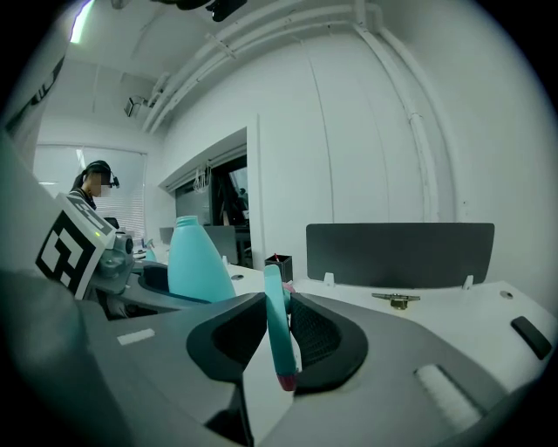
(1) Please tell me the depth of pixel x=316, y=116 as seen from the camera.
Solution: Somewhere near 653 millimetres.
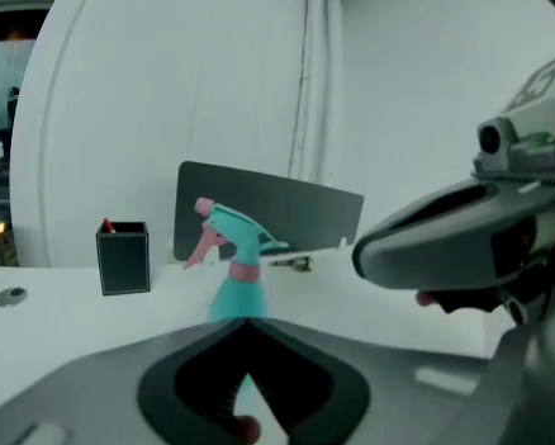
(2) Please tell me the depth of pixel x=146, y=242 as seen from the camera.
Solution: Somewhere near 265 millimetres.
